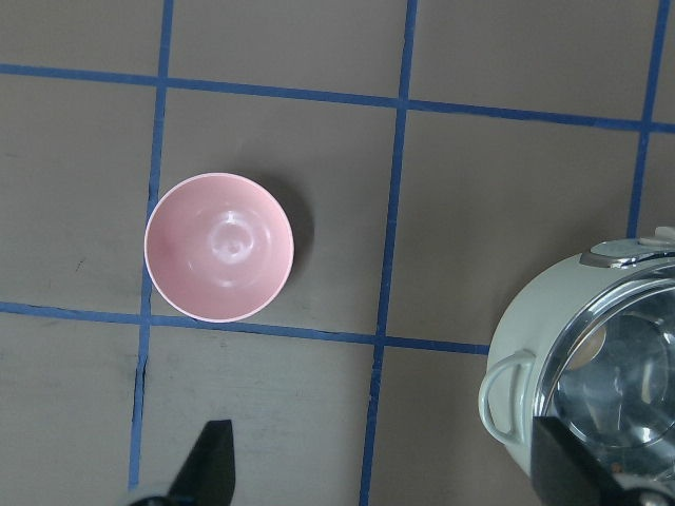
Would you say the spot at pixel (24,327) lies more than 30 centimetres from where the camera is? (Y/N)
Y
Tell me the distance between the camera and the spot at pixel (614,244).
42.0 centimetres
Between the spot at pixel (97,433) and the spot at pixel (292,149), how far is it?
35.5 centimetres
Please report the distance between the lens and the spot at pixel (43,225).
49.1 centimetres
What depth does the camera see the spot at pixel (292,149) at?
48.5 centimetres
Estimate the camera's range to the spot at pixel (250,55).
48.1 centimetres
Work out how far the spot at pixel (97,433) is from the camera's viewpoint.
50.2 centimetres
